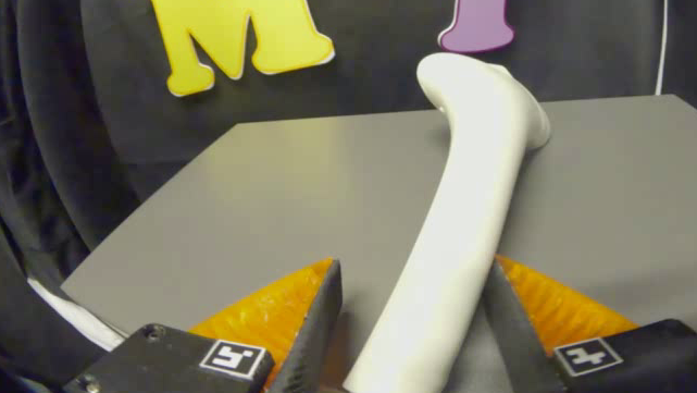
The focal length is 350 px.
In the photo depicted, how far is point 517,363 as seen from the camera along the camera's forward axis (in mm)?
94

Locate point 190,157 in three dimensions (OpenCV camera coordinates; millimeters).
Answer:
(-378, -85, 771)

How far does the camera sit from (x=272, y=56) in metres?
0.580

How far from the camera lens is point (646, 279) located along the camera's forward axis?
12.0cm

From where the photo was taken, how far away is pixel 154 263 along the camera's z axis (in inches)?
8.61

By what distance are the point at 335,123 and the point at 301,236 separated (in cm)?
18.2

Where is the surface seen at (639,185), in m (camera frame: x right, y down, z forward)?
(0.184, 0.004, 0.169)

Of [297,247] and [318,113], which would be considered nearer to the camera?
[297,247]

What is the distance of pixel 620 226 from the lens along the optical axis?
0.499ft

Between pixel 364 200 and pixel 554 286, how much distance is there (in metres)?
0.149

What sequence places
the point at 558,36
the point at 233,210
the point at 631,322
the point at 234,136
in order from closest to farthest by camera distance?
the point at 631,322 < the point at 233,210 < the point at 234,136 < the point at 558,36

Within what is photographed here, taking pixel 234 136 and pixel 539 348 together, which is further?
pixel 234 136

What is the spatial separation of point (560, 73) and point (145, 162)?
3.225 ft

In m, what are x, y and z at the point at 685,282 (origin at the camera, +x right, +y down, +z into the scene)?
(0.155, 0.064, 0.106)

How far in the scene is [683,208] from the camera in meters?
0.140

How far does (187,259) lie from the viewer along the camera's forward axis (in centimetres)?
22.0

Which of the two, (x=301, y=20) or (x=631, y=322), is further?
(x=301, y=20)

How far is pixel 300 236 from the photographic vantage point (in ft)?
0.729

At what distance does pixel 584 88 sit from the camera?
49.4 centimetres

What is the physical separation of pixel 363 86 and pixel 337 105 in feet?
0.212

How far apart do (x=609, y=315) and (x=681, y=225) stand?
0.372 ft

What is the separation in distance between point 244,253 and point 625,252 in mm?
221

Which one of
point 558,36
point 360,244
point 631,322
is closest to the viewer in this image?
point 631,322
